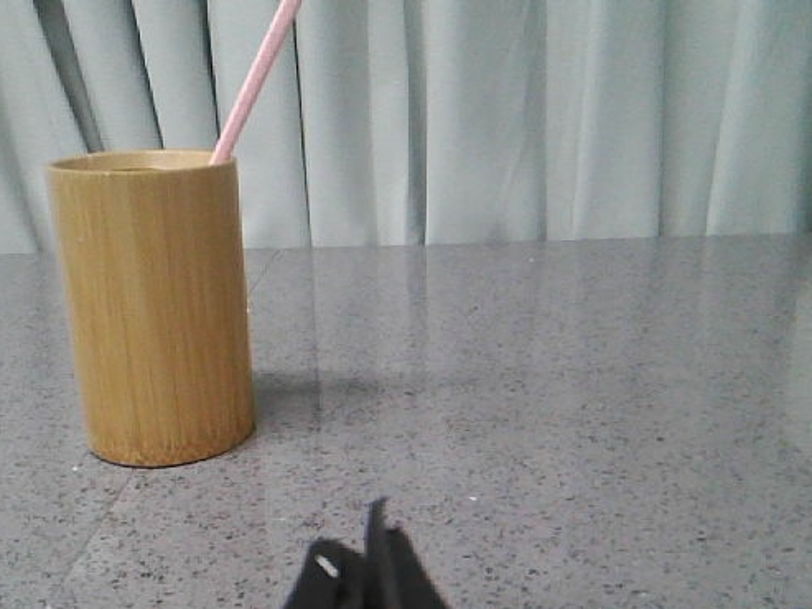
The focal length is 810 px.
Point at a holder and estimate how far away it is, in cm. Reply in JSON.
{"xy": [155, 306], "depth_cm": 33.9}
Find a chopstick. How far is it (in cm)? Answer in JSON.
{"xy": [254, 76], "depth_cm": 33.9}
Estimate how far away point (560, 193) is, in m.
0.738
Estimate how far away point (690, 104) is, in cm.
70.0
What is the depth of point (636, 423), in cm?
38.8
